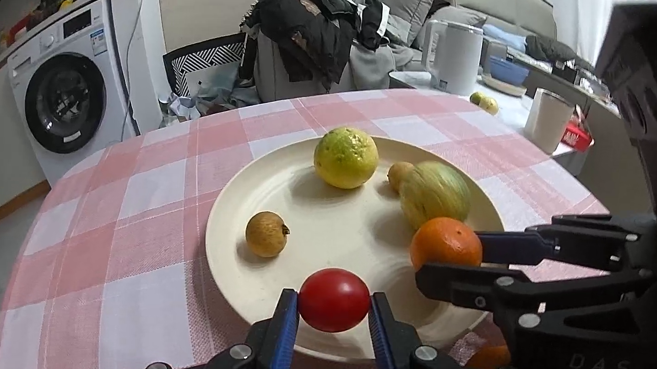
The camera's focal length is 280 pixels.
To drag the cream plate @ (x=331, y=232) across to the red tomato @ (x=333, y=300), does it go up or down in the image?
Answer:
down
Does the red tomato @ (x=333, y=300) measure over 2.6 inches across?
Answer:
no
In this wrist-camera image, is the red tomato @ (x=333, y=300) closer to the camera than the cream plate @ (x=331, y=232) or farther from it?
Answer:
closer
